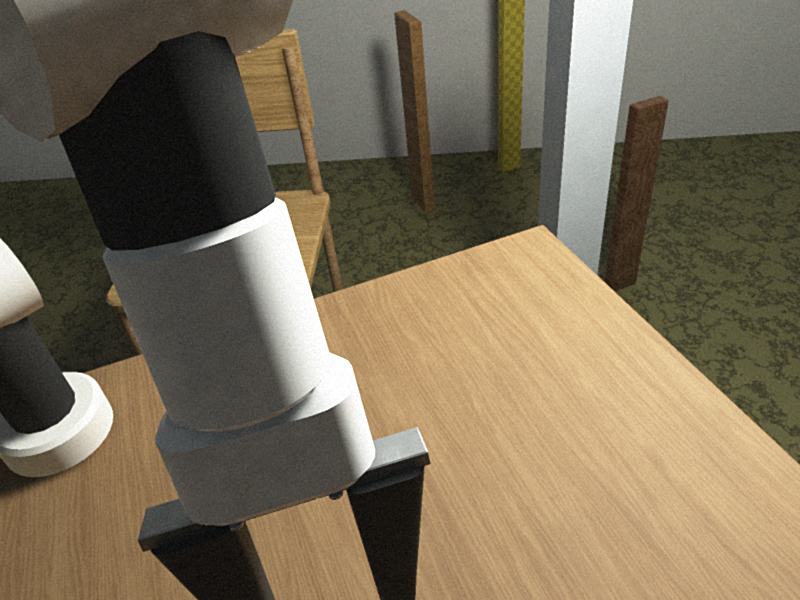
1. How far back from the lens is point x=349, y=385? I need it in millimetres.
211
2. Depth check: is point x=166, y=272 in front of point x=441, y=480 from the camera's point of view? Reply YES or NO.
YES.
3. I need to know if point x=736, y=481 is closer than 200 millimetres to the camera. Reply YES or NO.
NO.
